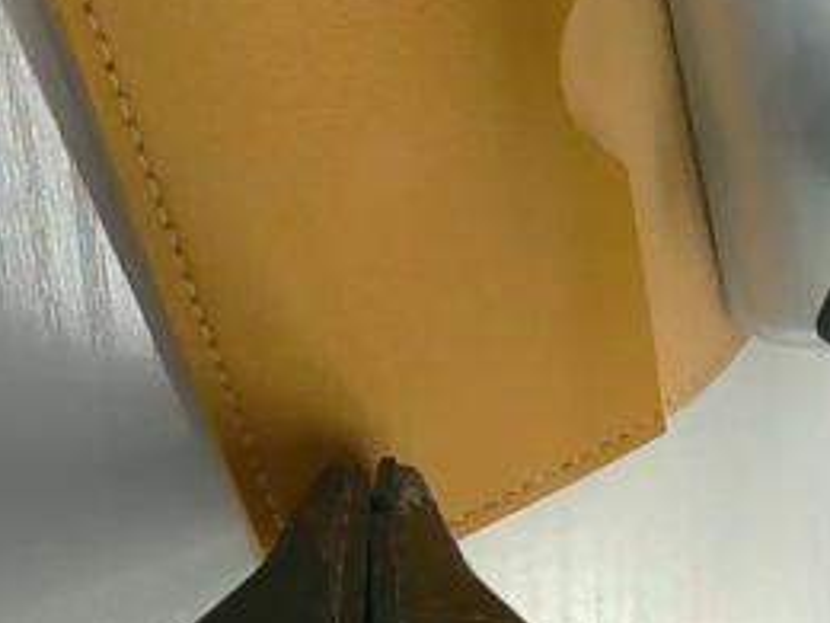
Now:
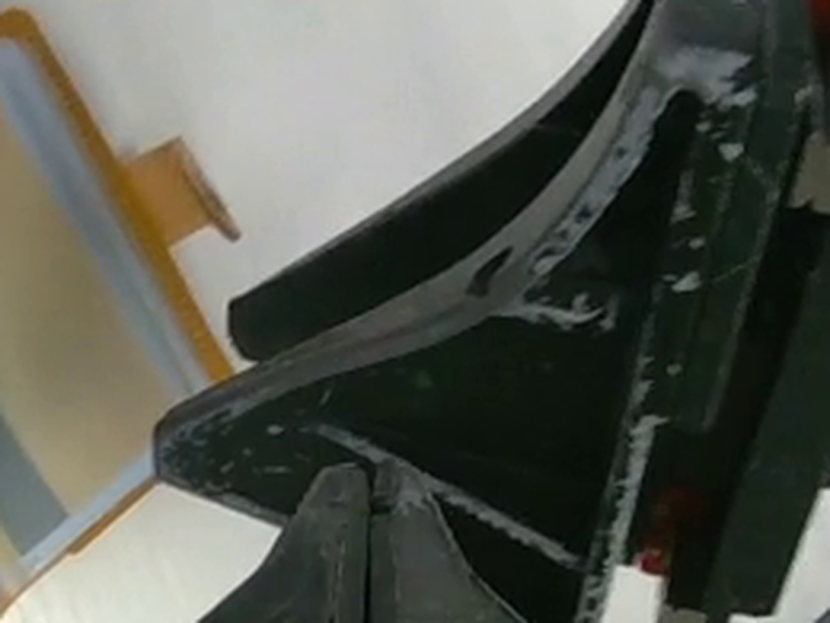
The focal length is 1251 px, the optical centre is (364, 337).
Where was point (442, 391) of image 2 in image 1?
moved
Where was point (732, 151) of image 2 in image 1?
out of view
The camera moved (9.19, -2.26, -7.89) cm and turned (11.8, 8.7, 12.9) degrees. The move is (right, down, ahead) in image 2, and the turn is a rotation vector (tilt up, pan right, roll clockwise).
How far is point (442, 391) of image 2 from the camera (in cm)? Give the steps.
Match in image 1: it moved, so can't triangulate
Depth by eye ~ 18.2 cm
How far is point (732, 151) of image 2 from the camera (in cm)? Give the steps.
Match in image 1: out of view, so can't triangulate
Depth by eye ~ 13.9 cm
